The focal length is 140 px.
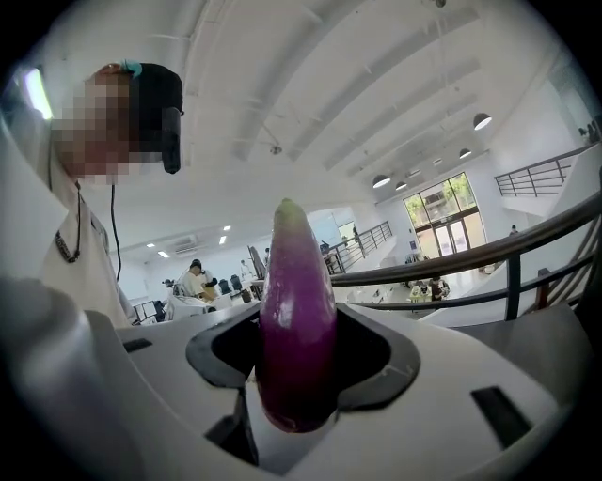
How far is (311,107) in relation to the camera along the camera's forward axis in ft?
7.213

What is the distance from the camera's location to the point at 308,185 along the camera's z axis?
4.029 meters

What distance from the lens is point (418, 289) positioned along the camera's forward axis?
4113mm

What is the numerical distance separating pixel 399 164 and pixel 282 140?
188.25 inches

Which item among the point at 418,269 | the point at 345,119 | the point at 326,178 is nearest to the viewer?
the point at 418,269

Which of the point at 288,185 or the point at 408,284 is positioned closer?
the point at 288,185

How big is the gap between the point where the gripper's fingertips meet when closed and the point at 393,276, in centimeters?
73.2

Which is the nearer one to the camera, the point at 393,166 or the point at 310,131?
the point at 310,131

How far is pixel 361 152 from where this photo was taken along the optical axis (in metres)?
3.941

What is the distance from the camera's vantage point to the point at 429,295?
3435 millimetres

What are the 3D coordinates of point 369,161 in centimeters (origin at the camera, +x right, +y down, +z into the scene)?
(236.5, -264.0, 431.8)

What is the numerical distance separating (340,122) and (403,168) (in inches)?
153.14

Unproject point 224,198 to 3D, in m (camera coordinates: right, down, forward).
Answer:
(-1.541, -0.779, 2.625)

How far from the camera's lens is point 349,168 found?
187.50 inches

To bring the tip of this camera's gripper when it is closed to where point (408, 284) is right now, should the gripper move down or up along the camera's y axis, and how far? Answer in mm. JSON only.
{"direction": "down", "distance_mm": 2056}

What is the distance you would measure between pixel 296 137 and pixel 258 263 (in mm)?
3024

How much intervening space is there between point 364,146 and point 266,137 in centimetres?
293.1

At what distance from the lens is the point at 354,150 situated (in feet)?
12.344

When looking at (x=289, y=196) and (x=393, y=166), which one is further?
(x=393, y=166)

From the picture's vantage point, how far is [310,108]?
2219mm

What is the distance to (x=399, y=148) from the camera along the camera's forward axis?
3.752 m

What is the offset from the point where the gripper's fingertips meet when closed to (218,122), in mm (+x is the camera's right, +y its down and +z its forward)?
(-1334, -1930, 1655)

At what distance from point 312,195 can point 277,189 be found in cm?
114.5

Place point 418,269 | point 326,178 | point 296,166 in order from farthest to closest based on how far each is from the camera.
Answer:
point 326,178 → point 296,166 → point 418,269

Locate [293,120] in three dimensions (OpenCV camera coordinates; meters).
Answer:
(-0.139, -2.367, 2.417)

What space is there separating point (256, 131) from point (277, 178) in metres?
1.306

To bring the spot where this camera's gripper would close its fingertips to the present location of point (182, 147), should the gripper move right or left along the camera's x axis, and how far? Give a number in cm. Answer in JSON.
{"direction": "left", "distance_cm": 188.7}
